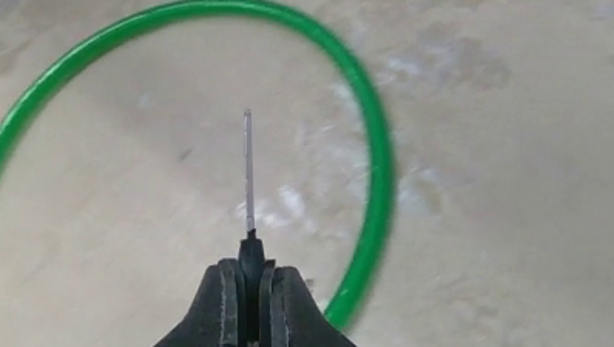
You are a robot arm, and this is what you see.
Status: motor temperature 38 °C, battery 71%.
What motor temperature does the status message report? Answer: 38 °C
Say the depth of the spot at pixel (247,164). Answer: 390 millimeters
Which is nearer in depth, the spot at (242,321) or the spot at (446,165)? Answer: the spot at (242,321)
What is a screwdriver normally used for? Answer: It is normally used for turning screws.
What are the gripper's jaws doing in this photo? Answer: Holding a thin metal-tipped tool
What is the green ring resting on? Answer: It is resting on a pale, blotchy surface that looks like a floor.
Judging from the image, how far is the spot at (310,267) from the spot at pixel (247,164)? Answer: 70 millimeters
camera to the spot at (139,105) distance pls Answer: 439 millimeters
